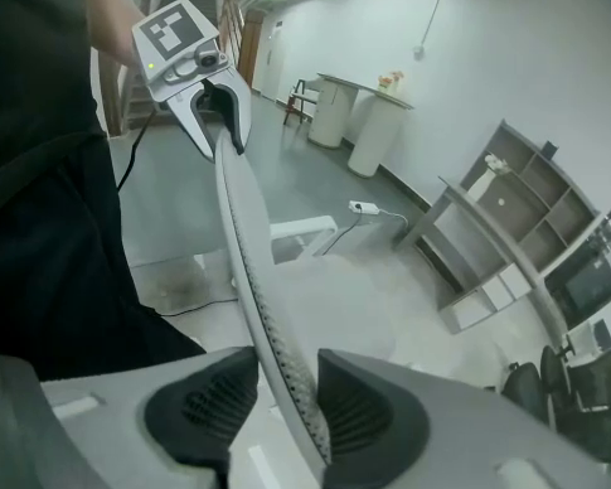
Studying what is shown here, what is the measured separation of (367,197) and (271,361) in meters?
1.624

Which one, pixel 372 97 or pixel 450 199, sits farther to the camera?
pixel 372 97

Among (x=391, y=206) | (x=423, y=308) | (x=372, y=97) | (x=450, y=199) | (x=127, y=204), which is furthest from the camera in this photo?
(x=372, y=97)

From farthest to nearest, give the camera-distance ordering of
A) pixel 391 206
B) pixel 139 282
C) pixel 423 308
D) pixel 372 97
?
pixel 372 97
pixel 391 206
pixel 423 308
pixel 139 282

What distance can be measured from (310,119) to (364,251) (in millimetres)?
2356

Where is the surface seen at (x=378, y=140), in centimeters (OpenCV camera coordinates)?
(66.7, -93.8, 156.9)

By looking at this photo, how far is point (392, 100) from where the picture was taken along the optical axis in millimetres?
1278

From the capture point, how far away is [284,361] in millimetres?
95

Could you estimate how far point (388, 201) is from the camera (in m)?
1.635

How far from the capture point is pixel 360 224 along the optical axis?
125.2 cm

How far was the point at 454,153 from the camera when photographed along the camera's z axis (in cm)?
136.0

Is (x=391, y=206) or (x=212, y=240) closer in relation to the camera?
(x=212, y=240)

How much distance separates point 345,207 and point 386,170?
3.375ft

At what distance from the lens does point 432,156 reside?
5.015 feet

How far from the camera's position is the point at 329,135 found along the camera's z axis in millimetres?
2054

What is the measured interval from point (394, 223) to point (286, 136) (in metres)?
1.582

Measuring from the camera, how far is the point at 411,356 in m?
1.010

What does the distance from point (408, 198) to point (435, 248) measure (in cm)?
56.2

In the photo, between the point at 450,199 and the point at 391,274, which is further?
the point at 391,274

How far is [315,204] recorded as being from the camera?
1.268 meters

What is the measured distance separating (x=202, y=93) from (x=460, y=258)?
1.832m

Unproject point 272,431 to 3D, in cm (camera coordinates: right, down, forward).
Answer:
(-12.5, 80.7, 59.6)

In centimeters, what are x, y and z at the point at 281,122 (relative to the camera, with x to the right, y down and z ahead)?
(-31.6, -174.9, 246.5)
